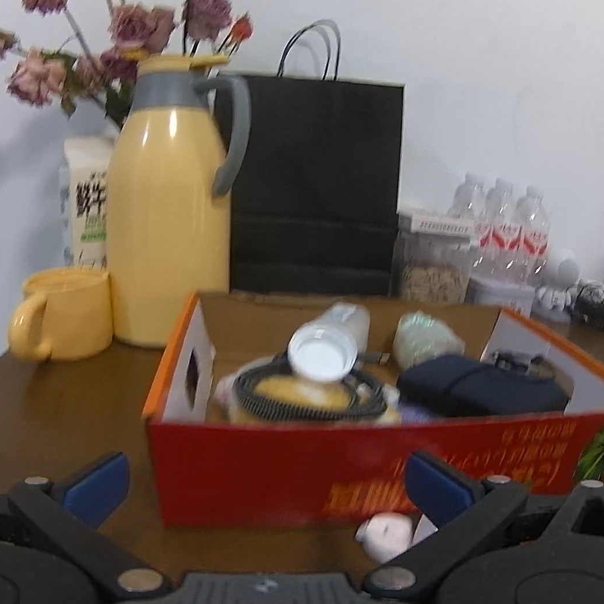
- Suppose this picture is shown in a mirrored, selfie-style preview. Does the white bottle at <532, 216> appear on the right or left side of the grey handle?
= left
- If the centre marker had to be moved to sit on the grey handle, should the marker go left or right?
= left
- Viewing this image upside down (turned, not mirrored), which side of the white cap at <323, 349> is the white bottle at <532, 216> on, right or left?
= left
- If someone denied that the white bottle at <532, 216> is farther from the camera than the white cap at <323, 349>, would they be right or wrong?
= wrong
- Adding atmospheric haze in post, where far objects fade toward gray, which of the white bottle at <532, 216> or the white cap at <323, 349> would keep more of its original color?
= the white cap
